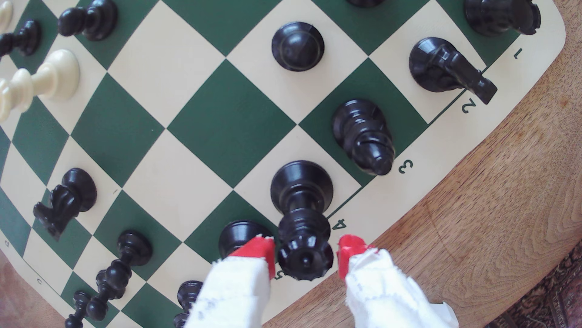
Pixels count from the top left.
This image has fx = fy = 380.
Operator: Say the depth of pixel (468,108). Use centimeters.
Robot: ~13.7 centimeters
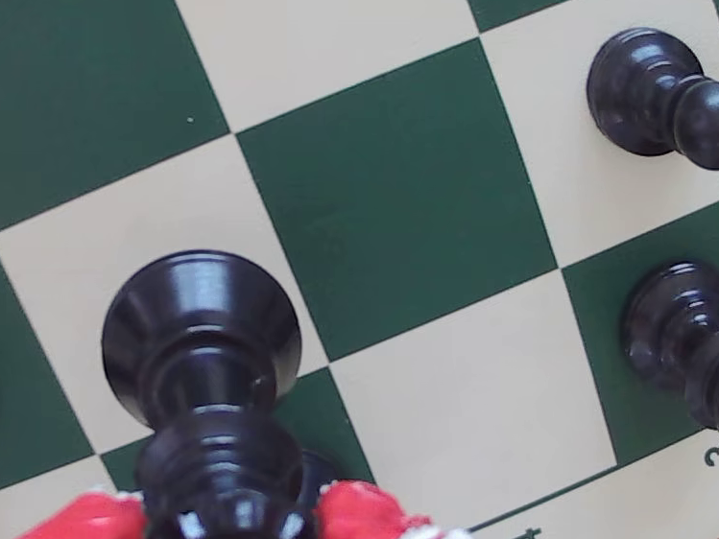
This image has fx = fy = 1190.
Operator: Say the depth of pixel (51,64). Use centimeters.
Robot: ~15.3 centimeters
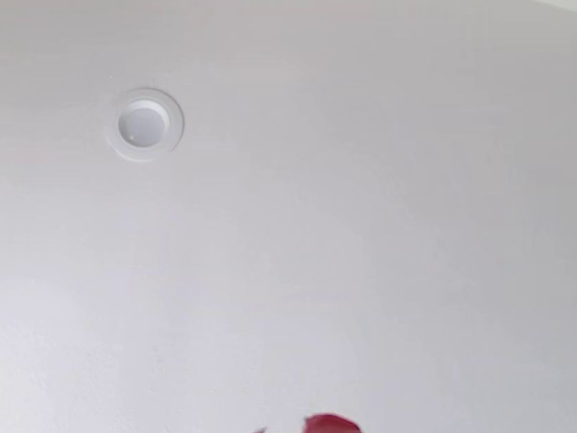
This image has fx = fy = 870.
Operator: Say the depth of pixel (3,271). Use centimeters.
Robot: ~95.3 centimeters
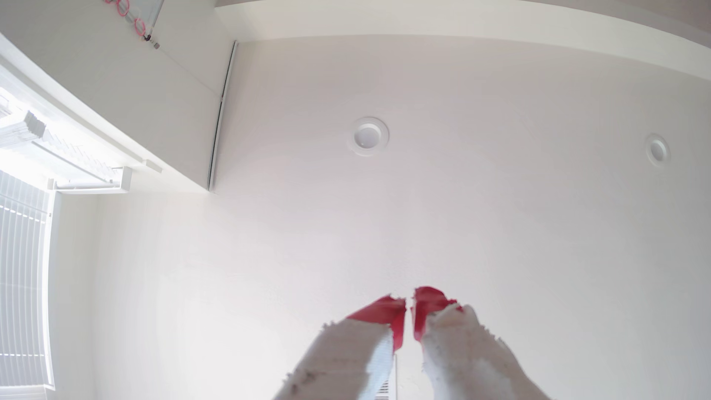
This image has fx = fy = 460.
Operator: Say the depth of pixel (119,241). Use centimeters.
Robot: ~102.8 centimeters
